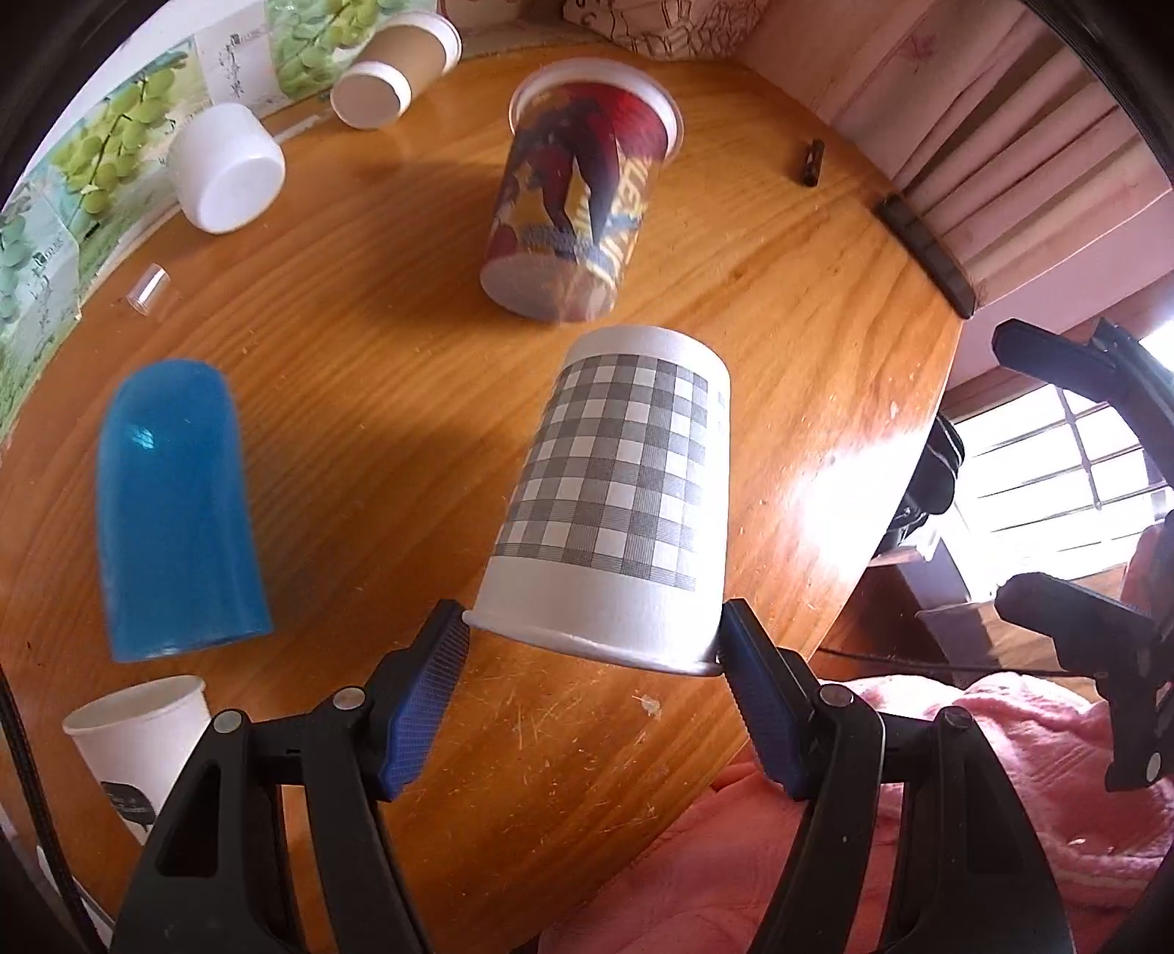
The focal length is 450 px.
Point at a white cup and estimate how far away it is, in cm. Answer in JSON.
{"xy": [609, 551], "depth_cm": 9.0}
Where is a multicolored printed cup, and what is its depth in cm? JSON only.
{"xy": [596, 127], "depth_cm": 14.0}
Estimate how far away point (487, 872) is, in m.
0.136
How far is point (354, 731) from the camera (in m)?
0.064
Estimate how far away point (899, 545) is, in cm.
64.8
